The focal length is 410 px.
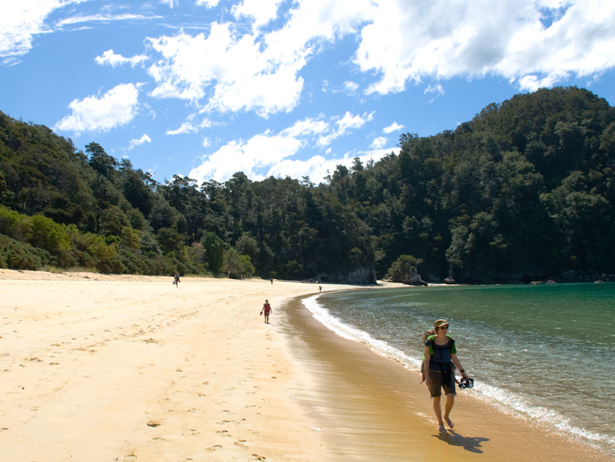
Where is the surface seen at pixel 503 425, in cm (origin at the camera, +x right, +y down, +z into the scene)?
(302, 301, 639)

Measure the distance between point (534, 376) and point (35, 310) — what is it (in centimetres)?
1410

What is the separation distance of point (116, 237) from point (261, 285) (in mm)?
19711

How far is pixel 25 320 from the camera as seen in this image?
35.3ft

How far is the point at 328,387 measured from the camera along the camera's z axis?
312 inches

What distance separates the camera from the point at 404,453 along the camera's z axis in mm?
4981

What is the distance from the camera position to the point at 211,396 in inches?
248

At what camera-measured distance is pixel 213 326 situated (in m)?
14.4

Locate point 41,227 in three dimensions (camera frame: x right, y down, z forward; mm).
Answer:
(-23269, -299, 35477)

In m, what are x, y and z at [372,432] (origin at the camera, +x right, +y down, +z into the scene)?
(0.89, 2.75, 5.58)

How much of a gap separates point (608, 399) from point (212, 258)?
194ft

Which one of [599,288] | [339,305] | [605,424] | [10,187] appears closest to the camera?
[605,424]

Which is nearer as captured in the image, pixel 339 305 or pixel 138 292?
pixel 138 292

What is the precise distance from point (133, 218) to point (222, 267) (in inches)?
640

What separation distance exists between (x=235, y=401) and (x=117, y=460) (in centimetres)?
259

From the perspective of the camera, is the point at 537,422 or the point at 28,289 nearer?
the point at 537,422

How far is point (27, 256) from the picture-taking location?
1205 inches

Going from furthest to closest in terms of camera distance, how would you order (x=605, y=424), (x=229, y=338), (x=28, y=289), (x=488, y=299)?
(x=488, y=299) > (x=28, y=289) > (x=229, y=338) > (x=605, y=424)

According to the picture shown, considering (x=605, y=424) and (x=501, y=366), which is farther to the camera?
(x=501, y=366)

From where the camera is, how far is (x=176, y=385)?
6.60 meters

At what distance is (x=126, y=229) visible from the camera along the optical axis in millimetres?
53594

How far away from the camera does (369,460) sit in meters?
4.66

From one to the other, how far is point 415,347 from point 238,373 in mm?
7118
